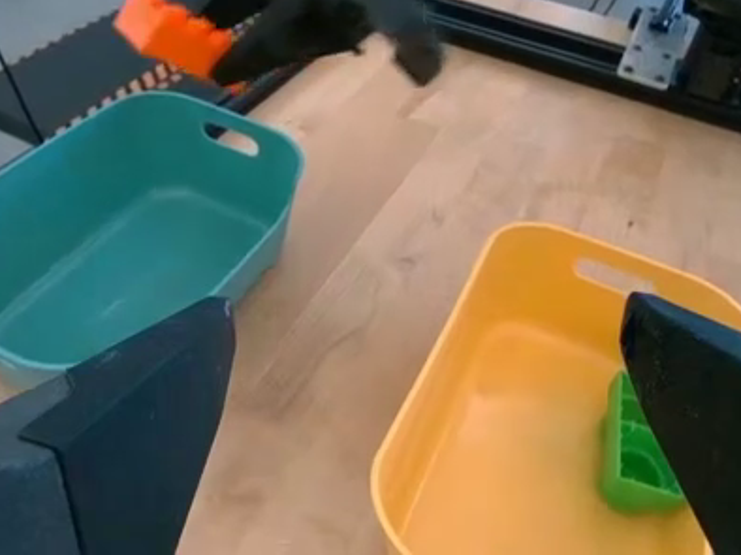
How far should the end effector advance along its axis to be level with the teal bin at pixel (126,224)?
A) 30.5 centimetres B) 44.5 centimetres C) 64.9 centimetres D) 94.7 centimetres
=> A
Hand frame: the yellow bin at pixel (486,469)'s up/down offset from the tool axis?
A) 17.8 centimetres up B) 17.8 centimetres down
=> B
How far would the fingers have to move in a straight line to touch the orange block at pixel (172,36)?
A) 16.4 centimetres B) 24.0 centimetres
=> B
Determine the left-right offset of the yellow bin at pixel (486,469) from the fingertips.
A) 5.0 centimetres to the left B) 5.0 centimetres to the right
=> B
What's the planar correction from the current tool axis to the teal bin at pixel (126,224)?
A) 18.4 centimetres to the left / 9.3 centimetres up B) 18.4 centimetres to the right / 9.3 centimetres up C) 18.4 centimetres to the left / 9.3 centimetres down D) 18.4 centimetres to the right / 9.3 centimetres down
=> C
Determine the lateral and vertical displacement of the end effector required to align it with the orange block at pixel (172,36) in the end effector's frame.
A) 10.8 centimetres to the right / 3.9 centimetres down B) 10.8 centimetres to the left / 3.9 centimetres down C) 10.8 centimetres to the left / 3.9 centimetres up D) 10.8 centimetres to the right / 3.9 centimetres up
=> C
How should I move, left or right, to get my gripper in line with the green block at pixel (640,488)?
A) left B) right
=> B
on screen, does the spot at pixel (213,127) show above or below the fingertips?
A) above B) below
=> A
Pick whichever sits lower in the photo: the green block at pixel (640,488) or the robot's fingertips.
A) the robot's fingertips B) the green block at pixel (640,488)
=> B
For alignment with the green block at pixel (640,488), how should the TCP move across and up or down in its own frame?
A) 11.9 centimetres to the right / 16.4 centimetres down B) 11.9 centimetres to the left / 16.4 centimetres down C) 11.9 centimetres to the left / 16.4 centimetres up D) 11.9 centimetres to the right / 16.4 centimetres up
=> A
